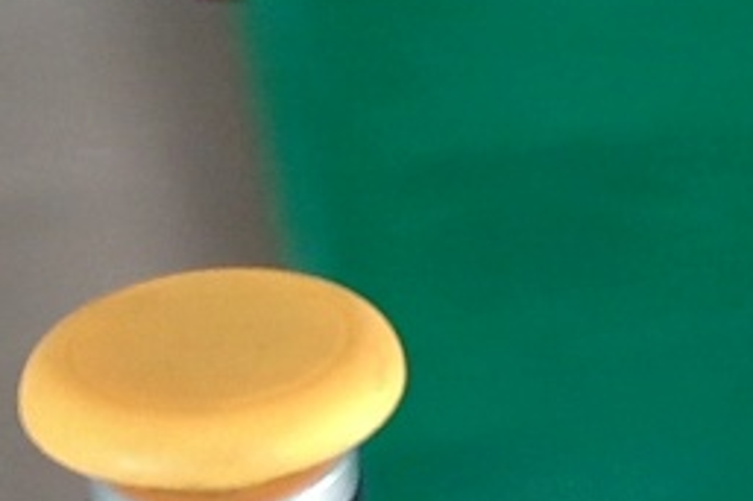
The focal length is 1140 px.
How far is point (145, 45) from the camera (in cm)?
24.5
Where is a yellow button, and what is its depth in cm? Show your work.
Position in the image: (200, 391)
Endpoints: (21, 392), (399, 392)
Apparent size = 399 - 21 = 378 px
Physical size ≈ 3.9 cm
Distance = focal length · physical size / apparent size = 1140 · 3.9 / 378 = 11.8 cm
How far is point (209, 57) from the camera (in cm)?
24.7
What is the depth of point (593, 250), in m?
0.196
